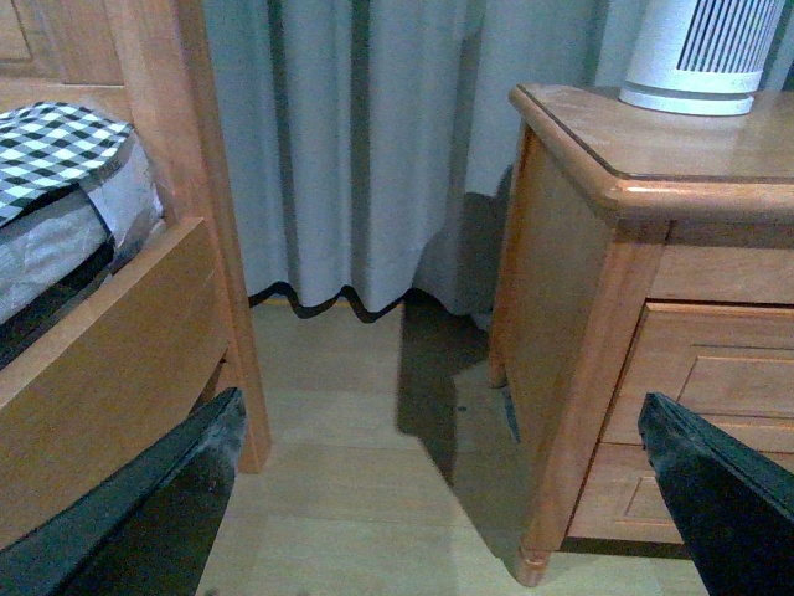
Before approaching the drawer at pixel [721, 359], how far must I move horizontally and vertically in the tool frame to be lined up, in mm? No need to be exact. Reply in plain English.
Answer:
The alignment correction needed for the drawer at pixel [721, 359] in the gripper's own frame is 243mm right and 157mm down.
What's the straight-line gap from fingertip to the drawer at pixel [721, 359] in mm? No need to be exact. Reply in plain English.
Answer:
The gap between the jaw tips and the drawer at pixel [721, 359] is about 369mm.
